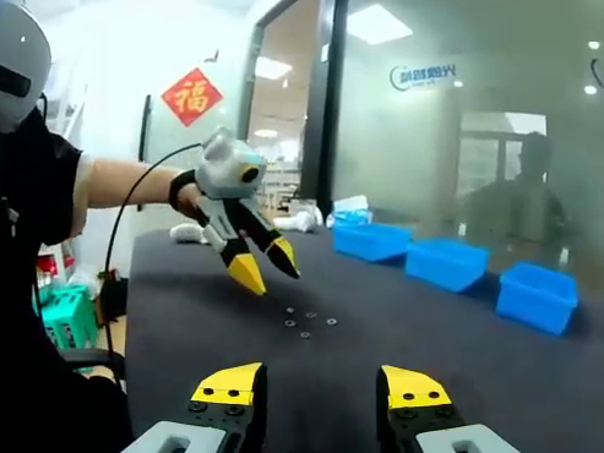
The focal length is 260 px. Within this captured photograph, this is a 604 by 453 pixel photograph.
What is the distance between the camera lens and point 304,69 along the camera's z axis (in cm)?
129.3

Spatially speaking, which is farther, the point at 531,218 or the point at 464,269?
the point at 531,218

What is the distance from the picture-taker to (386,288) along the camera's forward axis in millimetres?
355

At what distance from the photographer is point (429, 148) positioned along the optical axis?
0.654 meters

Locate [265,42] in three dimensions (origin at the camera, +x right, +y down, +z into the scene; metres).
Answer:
(-0.317, -1.454, 1.653)

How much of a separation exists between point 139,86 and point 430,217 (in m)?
1.895

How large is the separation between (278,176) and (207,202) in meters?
1.344

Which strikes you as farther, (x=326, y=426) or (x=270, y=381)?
(x=270, y=381)

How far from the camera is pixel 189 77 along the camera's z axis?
149.6 cm

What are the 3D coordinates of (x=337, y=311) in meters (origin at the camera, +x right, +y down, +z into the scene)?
(0.040, 0.096, 0.281)

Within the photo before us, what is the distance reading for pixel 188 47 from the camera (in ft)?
4.665

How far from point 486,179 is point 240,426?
684 mm

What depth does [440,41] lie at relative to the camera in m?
0.558

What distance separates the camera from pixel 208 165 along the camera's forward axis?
283mm

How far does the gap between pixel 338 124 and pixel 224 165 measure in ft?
2.649

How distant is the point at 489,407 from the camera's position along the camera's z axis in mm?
115

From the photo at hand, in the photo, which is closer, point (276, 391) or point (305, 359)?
point (276, 391)

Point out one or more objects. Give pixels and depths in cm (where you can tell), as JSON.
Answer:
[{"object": "glass wall", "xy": [495, 126]}, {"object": "big dark table", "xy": [509, 372], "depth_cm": 14.5}, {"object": "red sign", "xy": [191, 94], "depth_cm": 153.7}]
